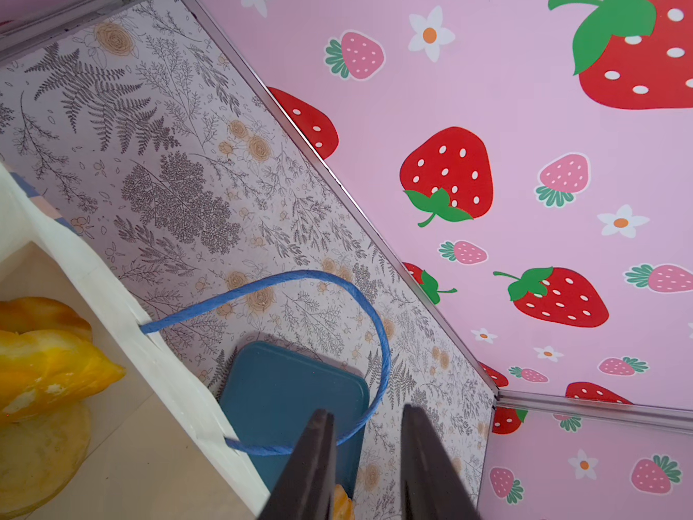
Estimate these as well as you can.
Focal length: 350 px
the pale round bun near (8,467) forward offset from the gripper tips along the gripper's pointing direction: 95 mm.
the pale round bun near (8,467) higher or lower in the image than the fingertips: Lower.
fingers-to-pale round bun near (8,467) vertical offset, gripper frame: Down 189 mm.
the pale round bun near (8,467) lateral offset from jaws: Left 281 mm.
